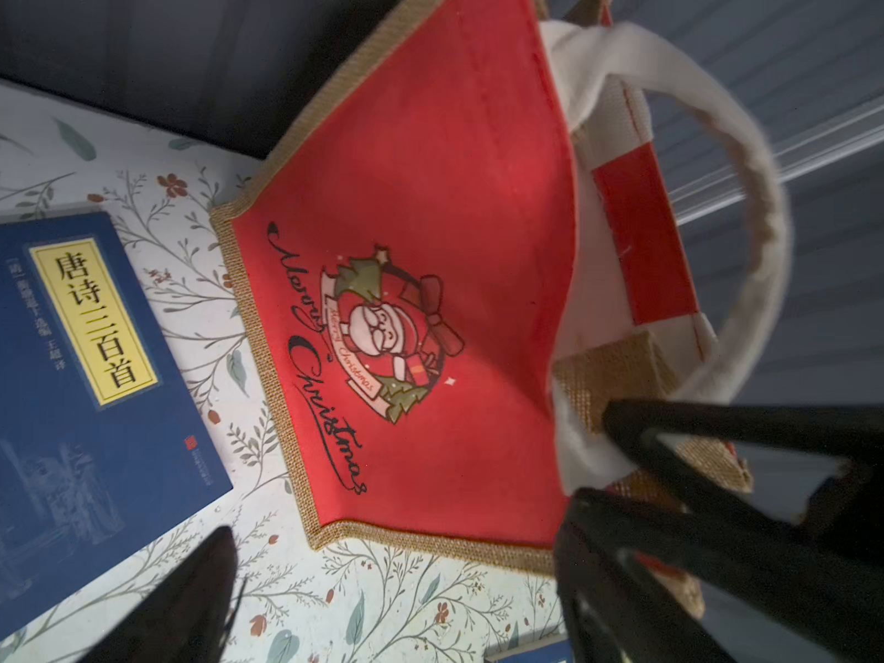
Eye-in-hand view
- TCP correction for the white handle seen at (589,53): Right 6.6 centimetres, then up 10.9 centimetres.
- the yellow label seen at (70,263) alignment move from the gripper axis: Left 18.9 centimetres, then up 2.2 centimetres.
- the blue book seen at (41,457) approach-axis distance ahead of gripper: 8.3 centimetres.
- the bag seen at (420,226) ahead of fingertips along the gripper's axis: 10.8 centimetres.
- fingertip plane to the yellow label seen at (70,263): 15.0 centimetres.
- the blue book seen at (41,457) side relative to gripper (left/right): Left.
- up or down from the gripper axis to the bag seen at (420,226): Up.
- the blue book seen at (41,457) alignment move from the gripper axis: Left 18.3 centimetres, then down 5.4 centimetres.
